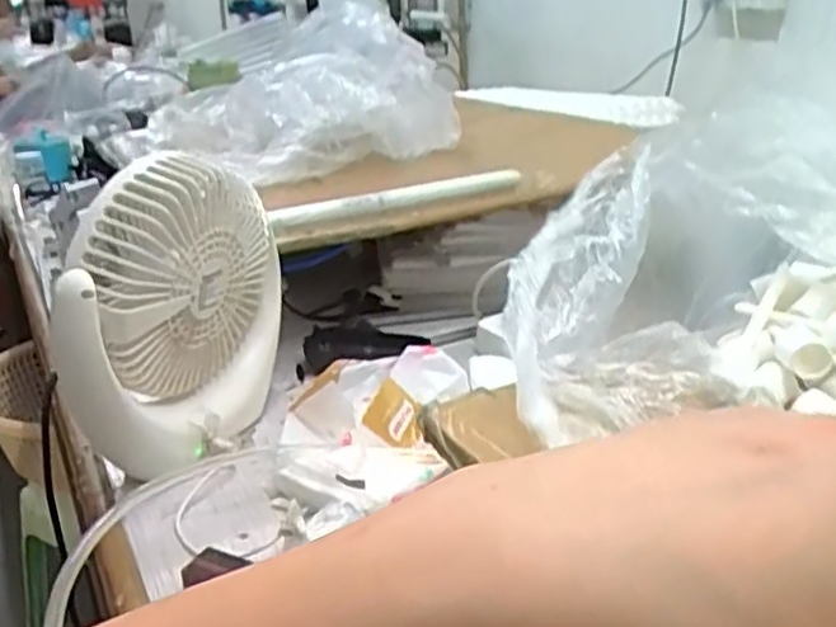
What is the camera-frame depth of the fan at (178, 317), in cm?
56.2
